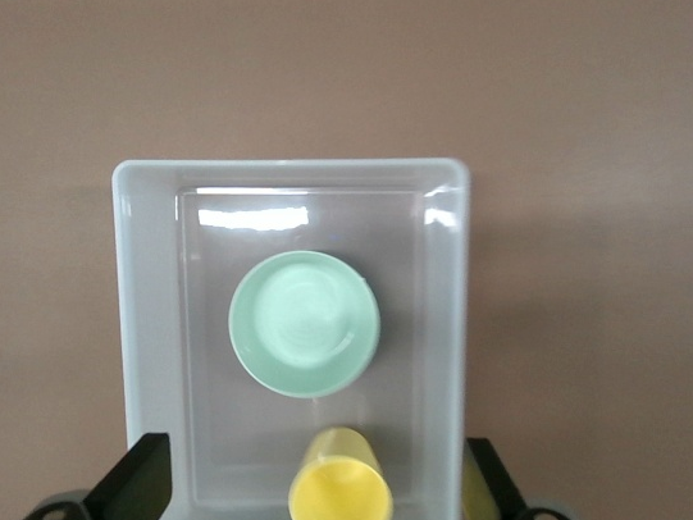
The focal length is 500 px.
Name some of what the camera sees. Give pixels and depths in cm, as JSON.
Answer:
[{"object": "bowl", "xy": [304, 323], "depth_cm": 45.1}, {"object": "bin", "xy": [288, 169], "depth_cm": 36.3}, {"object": "cup", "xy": [340, 496], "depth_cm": 41.7}]

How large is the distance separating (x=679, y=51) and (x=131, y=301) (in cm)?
50.7

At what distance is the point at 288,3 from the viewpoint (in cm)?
43.5

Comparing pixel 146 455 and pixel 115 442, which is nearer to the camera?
pixel 146 455

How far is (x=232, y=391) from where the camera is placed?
1.492 ft

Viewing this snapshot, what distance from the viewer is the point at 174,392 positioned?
1.424 ft

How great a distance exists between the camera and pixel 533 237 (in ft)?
1.475

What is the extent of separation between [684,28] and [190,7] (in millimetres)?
434

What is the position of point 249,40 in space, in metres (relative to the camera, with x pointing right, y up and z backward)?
(-0.084, 0.190, -0.436)

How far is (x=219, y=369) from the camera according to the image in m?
0.453

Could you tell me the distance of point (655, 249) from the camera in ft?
1.480

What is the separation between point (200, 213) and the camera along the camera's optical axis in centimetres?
44.4

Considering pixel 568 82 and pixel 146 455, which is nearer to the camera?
pixel 146 455

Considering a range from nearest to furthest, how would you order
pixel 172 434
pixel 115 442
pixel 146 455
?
pixel 146 455
pixel 172 434
pixel 115 442

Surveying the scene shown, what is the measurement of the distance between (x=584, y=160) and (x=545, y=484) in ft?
1.002

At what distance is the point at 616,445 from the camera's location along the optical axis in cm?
46.1

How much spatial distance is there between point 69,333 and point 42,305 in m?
0.035

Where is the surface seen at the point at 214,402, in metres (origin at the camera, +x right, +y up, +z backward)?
(-0.122, -0.132, -0.455)
